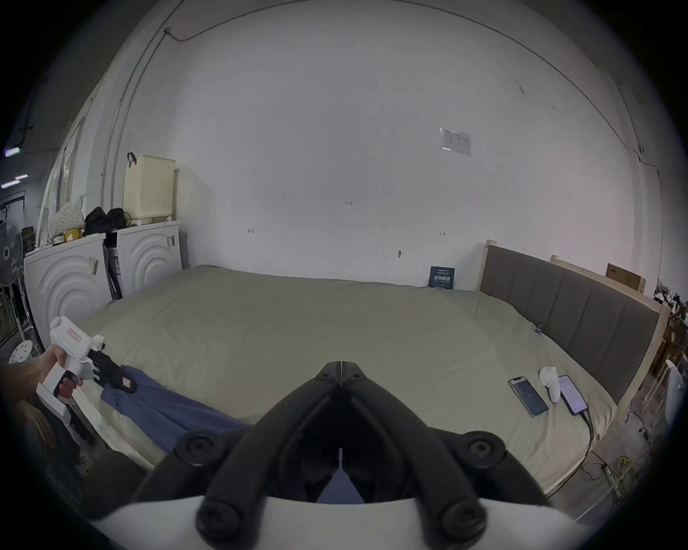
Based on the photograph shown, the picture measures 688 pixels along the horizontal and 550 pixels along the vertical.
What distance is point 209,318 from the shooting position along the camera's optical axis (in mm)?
619

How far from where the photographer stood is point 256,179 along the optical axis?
1.158m

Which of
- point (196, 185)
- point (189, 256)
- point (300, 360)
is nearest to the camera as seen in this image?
point (300, 360)

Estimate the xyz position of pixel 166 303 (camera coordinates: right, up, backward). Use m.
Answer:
(-0.775, -0.122, -0.662)

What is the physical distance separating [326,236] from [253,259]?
1.744 feet

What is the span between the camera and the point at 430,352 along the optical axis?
0.553 meters

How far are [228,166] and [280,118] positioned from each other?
1.599ft

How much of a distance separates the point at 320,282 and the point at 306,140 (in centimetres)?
89.1

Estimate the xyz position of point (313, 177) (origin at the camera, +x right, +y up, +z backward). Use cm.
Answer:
(-18.7, 59.4, -114.2)

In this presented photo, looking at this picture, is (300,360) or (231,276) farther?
(231,276)

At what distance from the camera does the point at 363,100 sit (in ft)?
3.210

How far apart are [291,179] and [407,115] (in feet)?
2.813

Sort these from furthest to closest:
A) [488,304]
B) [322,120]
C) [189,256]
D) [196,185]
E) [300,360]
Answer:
[189,256] → [196,185] → [322,120] → [488,304] → [300,360]

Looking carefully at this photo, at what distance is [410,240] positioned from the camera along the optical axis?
120.9cm

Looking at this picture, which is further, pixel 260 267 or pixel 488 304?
pixel 260 267

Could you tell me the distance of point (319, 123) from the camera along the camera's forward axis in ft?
3.414

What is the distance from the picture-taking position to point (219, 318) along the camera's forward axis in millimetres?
639

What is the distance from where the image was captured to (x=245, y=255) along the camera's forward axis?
51.09 inches

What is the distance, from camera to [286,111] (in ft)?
3.343

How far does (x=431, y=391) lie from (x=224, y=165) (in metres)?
1.650

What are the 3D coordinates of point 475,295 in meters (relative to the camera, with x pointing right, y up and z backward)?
(0.762, -0.119, -1.022)

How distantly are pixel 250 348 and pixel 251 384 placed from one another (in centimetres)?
14.0

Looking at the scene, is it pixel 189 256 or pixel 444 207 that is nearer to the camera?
pixel 444 207
